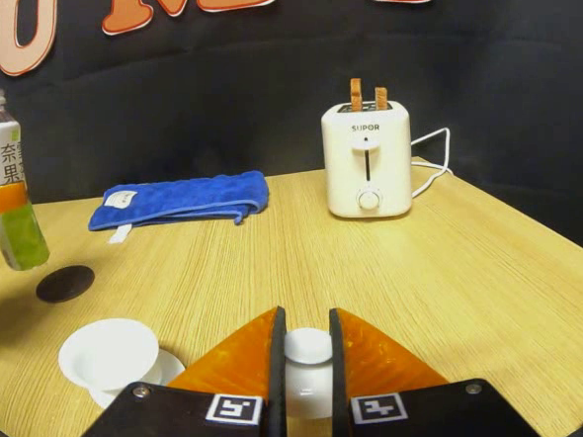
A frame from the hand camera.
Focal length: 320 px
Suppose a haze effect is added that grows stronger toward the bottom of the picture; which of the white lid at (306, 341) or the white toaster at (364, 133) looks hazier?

The white lid.

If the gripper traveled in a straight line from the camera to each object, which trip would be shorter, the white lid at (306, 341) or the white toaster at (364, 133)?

The white lid.

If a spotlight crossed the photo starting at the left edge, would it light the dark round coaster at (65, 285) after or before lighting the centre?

Before.

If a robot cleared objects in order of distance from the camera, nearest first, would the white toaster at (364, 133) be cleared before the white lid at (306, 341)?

No.

